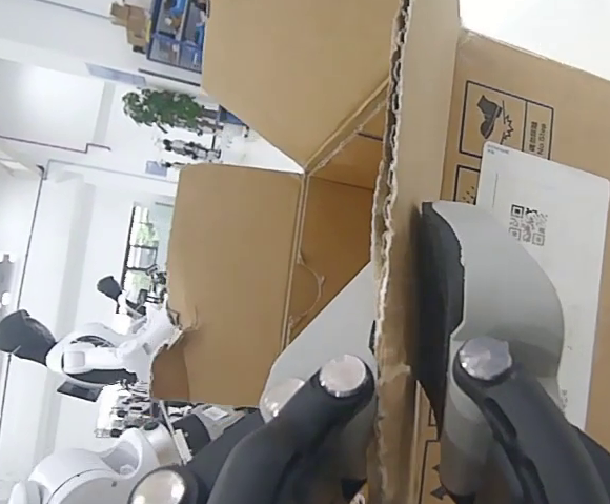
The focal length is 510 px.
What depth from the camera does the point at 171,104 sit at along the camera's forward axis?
7300 millimetres

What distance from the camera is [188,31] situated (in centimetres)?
639.6

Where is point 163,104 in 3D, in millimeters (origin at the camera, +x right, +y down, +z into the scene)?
(-1902, -1980, 7295)

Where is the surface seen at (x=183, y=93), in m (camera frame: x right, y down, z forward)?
(-1.625, -2.115, 7.171)

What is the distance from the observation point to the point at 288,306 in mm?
484

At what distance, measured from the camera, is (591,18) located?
33.7 cm

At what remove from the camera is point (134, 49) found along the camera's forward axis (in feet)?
21.451

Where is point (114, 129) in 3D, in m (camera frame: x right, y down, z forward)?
(-2.885, -1.857, 8.392)

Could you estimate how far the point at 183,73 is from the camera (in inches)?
260.84

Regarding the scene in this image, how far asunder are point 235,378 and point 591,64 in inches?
15.75

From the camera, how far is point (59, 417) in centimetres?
844.8

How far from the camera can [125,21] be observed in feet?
20.940

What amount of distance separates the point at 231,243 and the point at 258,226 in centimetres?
2.8

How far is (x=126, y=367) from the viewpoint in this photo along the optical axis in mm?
2229
